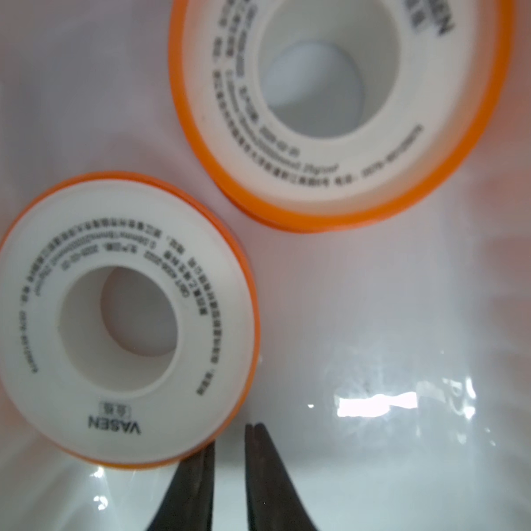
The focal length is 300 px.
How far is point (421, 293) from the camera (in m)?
0.087
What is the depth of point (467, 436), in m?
0.094
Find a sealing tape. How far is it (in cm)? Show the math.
Pixel: (126, 410)
Endpoints: (105, 173), (139, 467)
Size in the image = √((139 - 105)² + (467 - 173)²) = 296 px
True size ≈ 6.9 cm
Distance = focal length · true size / size in the image = 300 · 6.9 / 296 = 7.0 cm
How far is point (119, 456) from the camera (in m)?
0.077
